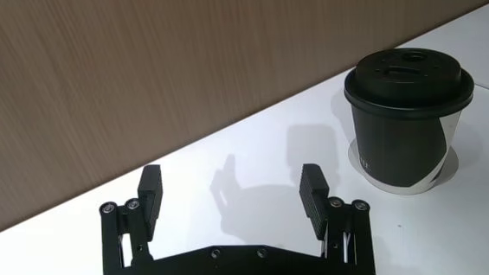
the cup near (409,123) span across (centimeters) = 8.5
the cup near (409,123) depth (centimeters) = 23.3
